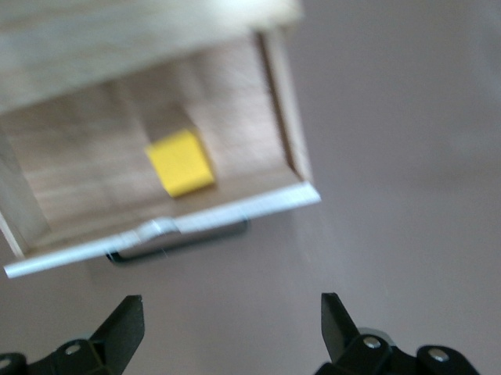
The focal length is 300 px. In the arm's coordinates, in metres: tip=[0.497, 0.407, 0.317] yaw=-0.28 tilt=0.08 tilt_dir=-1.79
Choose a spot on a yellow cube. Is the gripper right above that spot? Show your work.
Yellow cube: pixel (178, 158)
Going straight down, the gripper lands at: (239, 216)
Gap right in the picture ≈ -0.065 m
Gap up in the picture ≈ 0.062 m
Picture right, in the arm's axes = (cos(yaw), sin(yaw)) = (cos(-0.28), sin(-0.28)) = (0.961, -0.276)
Picture up, in the arm's axes = (-sin(yaw), cos(yaw)) = (0.276, 0.961)
Move = gap right × picture right + gap up × picture up = -0.065 × (0.961, -0.276) + 0.062 × (0.276, 0.961) = (-0.045, 0.078) m
Goal = tip + move = (0.497, 0.407) + (-0.045, 0.078) = (0.452, 0.485) m
Distance to move = √((-0.045)² + 0.078²) = 0.090 m
Lined up (within 0.02 m)? 0.090 ≥ 0.02, so no
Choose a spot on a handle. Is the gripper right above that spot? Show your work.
Handle: pixel (233, 230)
Going straight down, the gripper lands at: (239, 216)
Gap right in the picture ≈ -0.014 m
Gap up in the picture ≈ -0.060 m
Picture right, in the arm's axes = (cos(yaw), sin(yaw)) = (cos(-0.28), sin(-0.28)) = (0.961, -0.276)
Picture up, in the arm's axes = (-sin(yaw), cos(yaw)) = (0.276, 0.961)
Move = gap right × picture right + gap up × picture up = -0.014 × (0.961, -0.276) + (-0.060) × (0.276, 0.961) = (-0.030, -0.054) m
Goal = tip + move = (0.497, 0.407) + (-0.030, -0.054) = (0.467, 0.353) m
Distance to move = √((-0.030)² + (-0.054)²) = 0.062 m
Lined up (within 0.02 m)? 0.062 ≥ 0.02, so no
